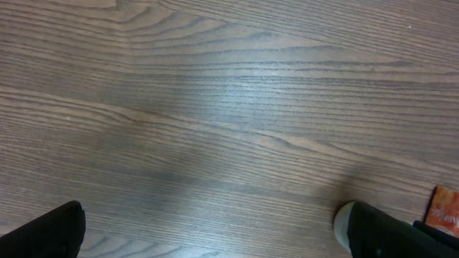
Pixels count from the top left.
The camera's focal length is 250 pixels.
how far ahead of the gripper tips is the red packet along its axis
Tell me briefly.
Roughly 162 mm ahead of the tips.
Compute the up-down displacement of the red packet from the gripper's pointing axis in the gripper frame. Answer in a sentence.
I'd say 169 mm down.
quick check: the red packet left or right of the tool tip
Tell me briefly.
Right, as far as I can tell.
